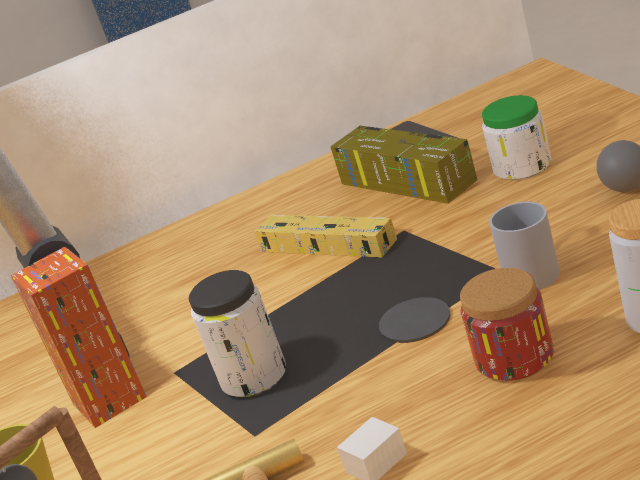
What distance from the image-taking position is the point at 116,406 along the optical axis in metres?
1.387

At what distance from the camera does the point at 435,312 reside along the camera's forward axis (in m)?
1.378

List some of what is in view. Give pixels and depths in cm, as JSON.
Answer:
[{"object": "box", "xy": [79, 335], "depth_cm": 133.6}]

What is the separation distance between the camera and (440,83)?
197.0 cm

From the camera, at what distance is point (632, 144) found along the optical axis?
1473 millimetres

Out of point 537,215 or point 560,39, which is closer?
point 537,215

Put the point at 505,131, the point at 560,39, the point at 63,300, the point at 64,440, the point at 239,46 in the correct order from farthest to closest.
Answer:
the point at 560,39 → the point at 239,46 → the point at 505,131 → the point at 63,300 → the point at 64,440

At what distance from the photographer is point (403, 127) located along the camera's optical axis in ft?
6.099

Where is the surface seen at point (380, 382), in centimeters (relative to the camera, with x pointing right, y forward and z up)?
(6.8, 129.6, -15.9)

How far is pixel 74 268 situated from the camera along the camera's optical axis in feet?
4.319

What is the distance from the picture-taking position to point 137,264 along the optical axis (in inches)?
67.98

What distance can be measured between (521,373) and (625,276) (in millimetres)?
148

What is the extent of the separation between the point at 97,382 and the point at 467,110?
0.801m

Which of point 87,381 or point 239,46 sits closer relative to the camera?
point 87,381

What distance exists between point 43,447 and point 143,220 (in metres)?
0.666

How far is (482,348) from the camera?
121.8cm

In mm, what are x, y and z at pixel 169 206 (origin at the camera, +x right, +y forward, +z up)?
(-242, 1862, 54)

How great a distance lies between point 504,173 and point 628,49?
8.682ft
